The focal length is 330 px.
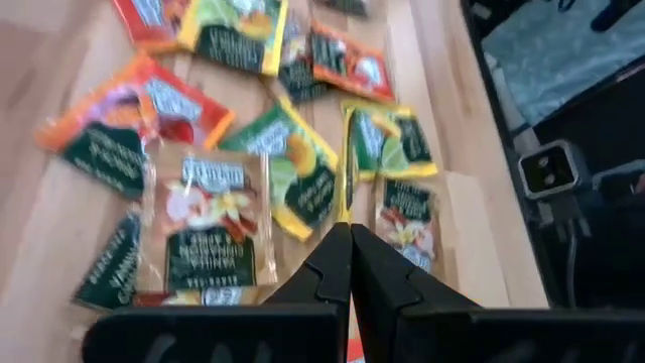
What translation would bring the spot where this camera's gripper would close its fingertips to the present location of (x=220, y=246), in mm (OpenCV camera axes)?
(-63, 12, 56)

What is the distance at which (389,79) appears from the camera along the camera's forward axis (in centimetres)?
29.4

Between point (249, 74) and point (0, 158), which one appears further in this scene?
point (249, 74)

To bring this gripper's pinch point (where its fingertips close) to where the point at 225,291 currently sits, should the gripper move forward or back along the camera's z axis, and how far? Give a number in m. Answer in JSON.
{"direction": "forward", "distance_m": 0.050}

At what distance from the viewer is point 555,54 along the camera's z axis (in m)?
2.026

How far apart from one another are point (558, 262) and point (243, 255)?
0.940 ft

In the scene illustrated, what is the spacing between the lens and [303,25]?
0.265 meters

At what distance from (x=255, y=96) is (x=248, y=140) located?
0.121 feet

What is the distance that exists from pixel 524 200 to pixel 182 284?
0.306 metres

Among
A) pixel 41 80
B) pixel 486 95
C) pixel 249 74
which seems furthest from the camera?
pixel 486 95

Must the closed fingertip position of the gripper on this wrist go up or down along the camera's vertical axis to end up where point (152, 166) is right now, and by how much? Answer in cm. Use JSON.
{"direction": "up", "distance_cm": 2.8}

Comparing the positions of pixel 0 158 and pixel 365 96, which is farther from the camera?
pixel 365 96

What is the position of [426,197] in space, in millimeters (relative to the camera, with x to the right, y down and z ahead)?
(80, 10, 256)

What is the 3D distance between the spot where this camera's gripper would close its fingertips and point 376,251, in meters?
0.027

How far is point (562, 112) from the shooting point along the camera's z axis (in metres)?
1.801

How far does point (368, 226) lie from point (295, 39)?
0.152m

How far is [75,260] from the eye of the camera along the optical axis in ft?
0.464

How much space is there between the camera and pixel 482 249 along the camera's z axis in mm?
266

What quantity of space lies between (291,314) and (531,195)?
336 millimetres

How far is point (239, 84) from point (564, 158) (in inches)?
11.21

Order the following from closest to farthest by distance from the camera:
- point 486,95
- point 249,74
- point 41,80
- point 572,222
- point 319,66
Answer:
point 41,80 → point 249,74 → point 319,66 → point 572,222 → point 486,95

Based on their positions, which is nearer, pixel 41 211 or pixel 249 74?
pixel 41 211

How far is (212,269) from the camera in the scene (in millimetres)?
160

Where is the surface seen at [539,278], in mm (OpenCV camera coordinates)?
(191, 84, 287)

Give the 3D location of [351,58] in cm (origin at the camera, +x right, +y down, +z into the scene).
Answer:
(2.2, -10.5, 27.2)

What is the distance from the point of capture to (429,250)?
0.237 meters

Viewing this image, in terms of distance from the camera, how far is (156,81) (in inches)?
7.30
